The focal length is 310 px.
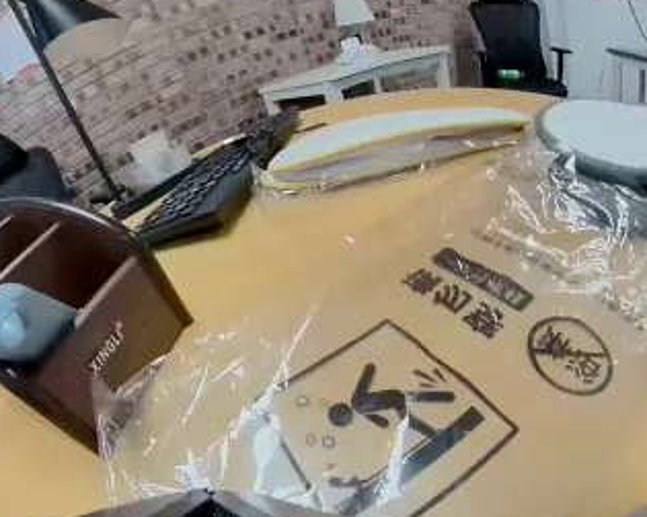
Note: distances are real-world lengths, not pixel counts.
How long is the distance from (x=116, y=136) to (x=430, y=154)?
151.7cm

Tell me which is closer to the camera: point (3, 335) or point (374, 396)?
point (3, 335)

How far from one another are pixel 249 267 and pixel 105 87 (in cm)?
155.8

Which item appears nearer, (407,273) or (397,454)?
(397,454)

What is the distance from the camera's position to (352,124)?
1.122 ft

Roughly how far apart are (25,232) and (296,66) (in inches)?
76.36

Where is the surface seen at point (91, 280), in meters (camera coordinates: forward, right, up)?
(0.154, -0.138, -0.006)

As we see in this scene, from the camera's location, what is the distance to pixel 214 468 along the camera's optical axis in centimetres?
10.5

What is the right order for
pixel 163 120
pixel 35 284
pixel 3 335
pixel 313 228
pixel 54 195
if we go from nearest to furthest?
pixel 3 335 < pixel 35 284 < pixel 313 228 < pixel 54 195 < pixel 163 120

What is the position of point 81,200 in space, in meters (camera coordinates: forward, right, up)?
(1.234, -1.130, 0.362)

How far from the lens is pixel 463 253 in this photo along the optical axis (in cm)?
18.5

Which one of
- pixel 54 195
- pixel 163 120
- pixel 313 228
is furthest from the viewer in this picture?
pixel 163 120

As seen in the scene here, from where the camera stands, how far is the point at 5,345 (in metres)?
0.069

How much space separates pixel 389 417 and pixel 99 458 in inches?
5.41

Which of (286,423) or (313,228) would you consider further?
(313,228)

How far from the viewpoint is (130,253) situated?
0.145 metres

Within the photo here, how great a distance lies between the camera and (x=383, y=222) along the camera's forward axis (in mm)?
230

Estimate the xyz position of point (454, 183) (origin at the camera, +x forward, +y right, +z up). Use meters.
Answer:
(0.262, 0.104, 0.060)

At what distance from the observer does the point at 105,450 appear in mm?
92

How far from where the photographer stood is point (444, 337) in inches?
5.47

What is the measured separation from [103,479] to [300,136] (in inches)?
20.03

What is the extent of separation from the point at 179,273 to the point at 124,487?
0.561ft

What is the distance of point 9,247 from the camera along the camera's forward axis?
5.22 inches
